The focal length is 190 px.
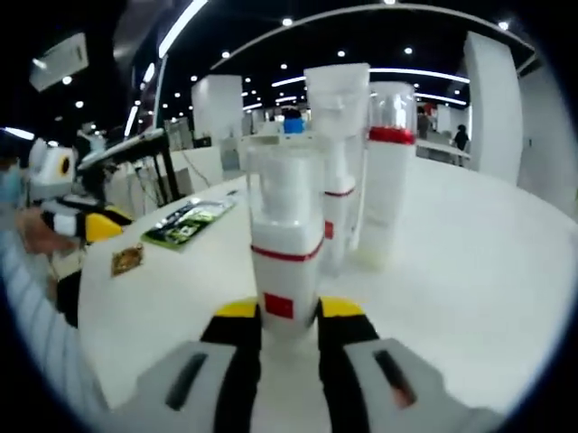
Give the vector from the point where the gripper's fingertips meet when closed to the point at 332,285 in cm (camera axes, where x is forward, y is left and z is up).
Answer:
(3.4, -2.7, -0.9)

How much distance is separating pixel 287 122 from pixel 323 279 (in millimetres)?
3157

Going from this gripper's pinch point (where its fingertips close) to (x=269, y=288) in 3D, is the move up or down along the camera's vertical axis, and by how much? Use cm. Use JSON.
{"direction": "up", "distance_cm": 2.3}

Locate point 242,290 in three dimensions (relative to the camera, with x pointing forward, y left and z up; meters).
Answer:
(0.163, 0.045, -0.071)

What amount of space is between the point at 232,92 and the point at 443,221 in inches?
189.42

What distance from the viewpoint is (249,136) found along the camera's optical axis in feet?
11.22

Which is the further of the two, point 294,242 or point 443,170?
point 443,170

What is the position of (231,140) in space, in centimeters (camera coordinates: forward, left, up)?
(373.4, 126.6, 162.5)

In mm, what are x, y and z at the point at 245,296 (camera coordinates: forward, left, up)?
(157, 41, -74)

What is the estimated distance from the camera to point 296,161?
0.06 metres

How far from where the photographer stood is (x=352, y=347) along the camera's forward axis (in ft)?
0.19

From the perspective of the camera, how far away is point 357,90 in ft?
0.40

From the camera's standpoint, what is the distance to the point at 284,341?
11.5 centimetres

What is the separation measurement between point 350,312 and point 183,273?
18.1 centimetres

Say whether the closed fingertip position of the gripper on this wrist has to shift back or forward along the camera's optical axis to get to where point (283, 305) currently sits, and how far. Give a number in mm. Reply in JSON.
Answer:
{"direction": "back", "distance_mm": 46}

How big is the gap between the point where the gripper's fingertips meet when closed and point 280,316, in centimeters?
4.6

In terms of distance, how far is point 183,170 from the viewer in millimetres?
1713

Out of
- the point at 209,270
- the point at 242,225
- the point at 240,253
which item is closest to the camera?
the point at 209,270

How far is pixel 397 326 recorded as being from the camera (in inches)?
4.37

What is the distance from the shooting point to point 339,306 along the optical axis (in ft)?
0.31

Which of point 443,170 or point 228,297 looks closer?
point 228,297

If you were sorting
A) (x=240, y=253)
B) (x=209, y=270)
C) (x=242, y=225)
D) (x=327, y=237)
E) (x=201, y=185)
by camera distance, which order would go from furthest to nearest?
(x=201, y=185), (x=242, y=225), (x=240, y=253), (x=209, y=270), (x=327, y=237)

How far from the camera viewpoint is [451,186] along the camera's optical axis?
0.38 m

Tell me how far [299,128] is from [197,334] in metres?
3.21

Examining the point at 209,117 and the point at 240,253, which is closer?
the point at 240,253

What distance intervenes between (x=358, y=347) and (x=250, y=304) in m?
0.06

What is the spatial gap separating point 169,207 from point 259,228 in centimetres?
41.2
